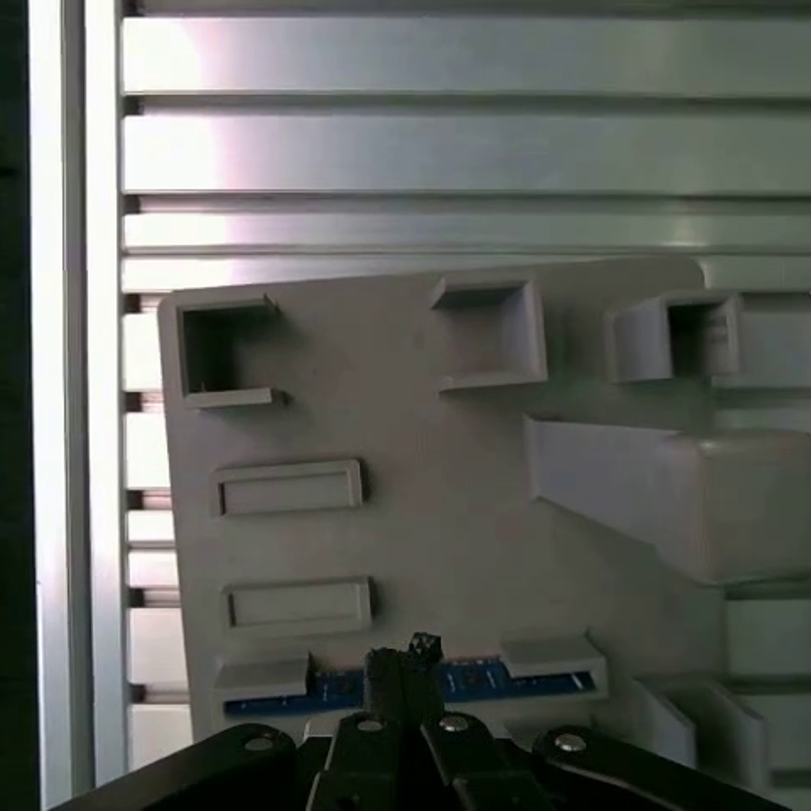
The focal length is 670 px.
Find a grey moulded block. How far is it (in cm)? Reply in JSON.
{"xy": [666, 345], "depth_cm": 22.5}
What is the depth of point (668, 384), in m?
0.266
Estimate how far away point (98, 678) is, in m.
0.272
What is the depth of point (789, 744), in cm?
27.7
